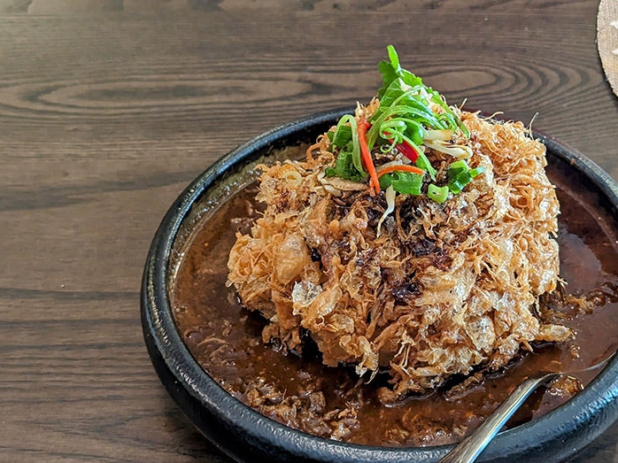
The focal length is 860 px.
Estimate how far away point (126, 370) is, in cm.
46.8
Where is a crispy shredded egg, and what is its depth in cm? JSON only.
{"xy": [408, 262], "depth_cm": 40.1}
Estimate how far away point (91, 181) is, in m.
0.576
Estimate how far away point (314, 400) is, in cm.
40.6
